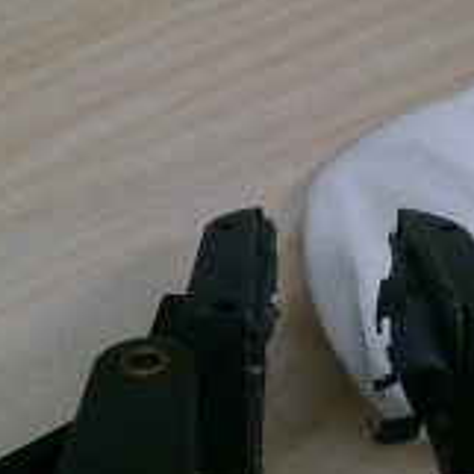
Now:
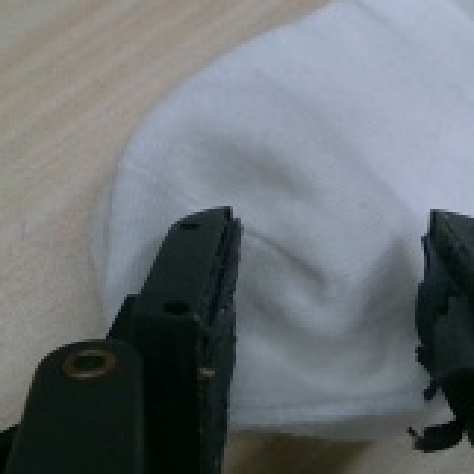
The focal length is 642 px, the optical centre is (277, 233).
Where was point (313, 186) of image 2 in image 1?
out of view
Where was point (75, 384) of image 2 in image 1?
on the gripper
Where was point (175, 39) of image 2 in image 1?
out of view
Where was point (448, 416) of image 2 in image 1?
on the gripper
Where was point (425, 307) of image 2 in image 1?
on the gripper
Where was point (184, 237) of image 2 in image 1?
on the gripper
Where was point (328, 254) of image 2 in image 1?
out of view
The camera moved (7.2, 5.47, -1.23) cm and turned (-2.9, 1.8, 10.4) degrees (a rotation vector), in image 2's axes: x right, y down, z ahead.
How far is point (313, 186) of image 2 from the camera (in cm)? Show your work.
Same point in image 1: out of view, so can't triangulate
Estimated depth ≈ 10.7 cm
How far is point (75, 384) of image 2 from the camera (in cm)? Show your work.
Same point in image 1: it moves with the camera, so can't triangulate
Estimated depth ≈ 6.5 cm
